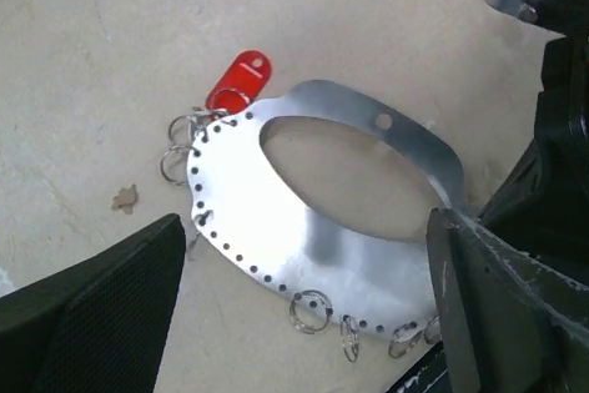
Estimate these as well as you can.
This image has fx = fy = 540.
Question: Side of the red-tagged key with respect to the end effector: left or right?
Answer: left

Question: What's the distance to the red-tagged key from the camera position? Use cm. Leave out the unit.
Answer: 31.5

